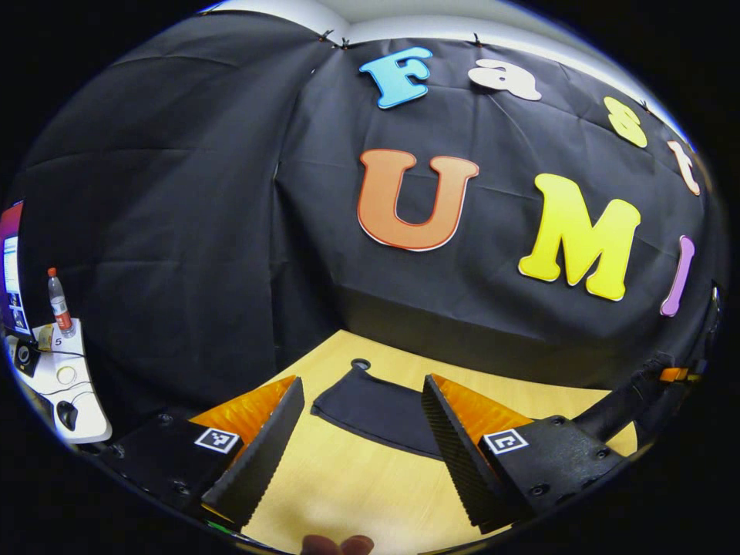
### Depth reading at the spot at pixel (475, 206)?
Around 0.562 m.

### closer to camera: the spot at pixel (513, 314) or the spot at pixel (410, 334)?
The spot at pixel (513, 314).

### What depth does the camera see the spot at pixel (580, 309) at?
Around 0.463 m.

